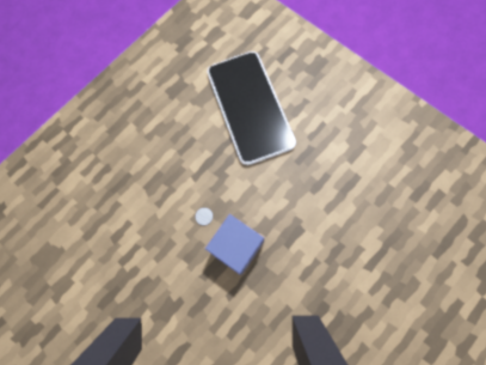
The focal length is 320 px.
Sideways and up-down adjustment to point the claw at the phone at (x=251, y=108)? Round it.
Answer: For a straight-on approach to the phone at (x=251, y=108), shift the end effector 2 centimeters right and 16 centimeters up.
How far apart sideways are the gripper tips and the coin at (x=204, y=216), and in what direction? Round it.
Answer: In the left-right direction, the coin at (x=204, y=216) is displaced from the claw by 3 centimeters left.
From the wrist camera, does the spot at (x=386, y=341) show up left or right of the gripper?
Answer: To center on the spot at (x=386, y=341), the arm must translate right.
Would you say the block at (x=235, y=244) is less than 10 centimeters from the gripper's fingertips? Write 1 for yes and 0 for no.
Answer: 0
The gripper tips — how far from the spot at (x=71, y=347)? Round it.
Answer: Distance from the claw tips to the spot at (x=71, y=347) is estimated at 32 centimeters.
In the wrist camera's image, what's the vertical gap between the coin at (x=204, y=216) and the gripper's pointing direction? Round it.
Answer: The vertical component of the coin at (x=204, y=216)'s offset from the gripper axis, in the wrist image, is 2 centimeters up.
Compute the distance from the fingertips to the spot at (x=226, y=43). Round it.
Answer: The spot at (x=226, y=43) lies roughly 41 centimeters from the fingertips.
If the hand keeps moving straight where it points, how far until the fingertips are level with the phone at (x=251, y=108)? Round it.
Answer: To be level with the phone at (x=251, y=108), the gripper must still advance 29 centimeters.
